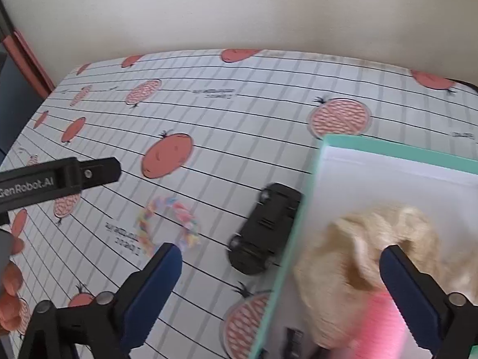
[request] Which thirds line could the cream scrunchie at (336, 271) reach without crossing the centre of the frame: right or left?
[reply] right
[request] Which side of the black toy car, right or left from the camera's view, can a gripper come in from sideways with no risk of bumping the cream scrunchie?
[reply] left
